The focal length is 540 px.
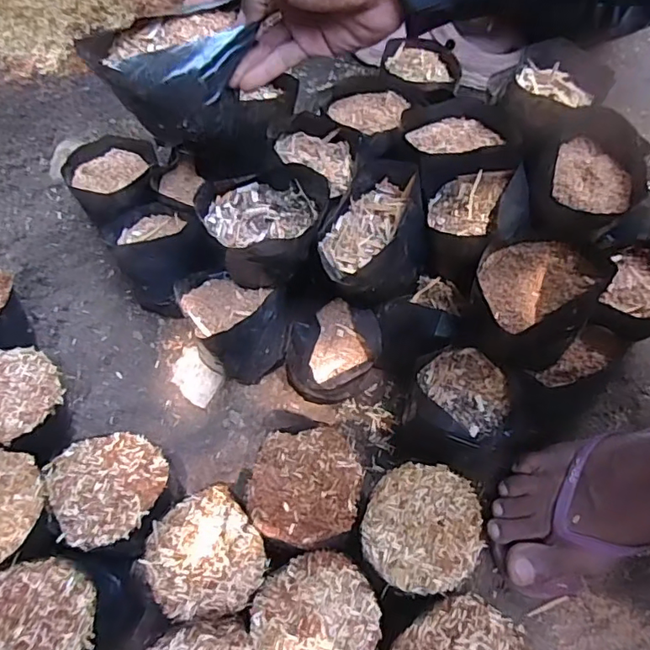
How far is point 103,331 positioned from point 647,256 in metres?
0.56

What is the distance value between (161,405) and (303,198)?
0.26 metres

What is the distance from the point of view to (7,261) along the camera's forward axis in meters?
0.65

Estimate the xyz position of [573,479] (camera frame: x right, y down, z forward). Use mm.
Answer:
(216, 135, 475)

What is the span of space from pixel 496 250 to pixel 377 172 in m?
0.12

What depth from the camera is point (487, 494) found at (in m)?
0.51

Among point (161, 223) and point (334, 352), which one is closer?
point (334, 352)

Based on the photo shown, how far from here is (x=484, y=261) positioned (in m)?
0.46

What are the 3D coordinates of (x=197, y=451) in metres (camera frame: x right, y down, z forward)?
(-0.128, 0.127, 0.533)

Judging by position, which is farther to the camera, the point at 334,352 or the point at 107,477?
the point at 334,352

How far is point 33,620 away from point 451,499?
309 millimetres

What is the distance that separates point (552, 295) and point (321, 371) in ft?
0.67

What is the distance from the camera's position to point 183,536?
1.321ft

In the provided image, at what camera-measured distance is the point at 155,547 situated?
0.40m

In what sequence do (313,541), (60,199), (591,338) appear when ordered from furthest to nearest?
(60,199) > (591,338) > (313,541)

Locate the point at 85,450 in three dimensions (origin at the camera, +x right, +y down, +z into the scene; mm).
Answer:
(-197, 103, 434)

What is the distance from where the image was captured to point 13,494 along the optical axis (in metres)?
0.40

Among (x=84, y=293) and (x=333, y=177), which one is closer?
(x=333, y=177)

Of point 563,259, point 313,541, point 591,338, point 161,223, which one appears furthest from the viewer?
point 161,223

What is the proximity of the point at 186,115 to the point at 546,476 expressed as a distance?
1.405ft

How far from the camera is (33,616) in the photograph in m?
0.36

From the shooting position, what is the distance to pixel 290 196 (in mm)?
472

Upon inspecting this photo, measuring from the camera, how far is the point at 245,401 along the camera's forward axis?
55.5cm
